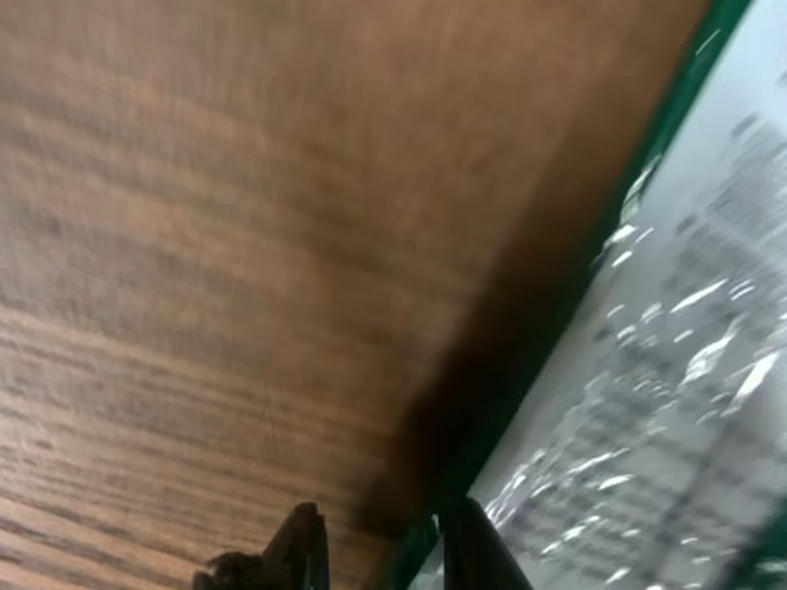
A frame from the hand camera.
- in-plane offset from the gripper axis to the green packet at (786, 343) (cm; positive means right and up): (6.4, 2.2)
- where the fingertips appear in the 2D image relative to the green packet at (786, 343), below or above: below
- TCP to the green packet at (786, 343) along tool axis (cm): 2.0
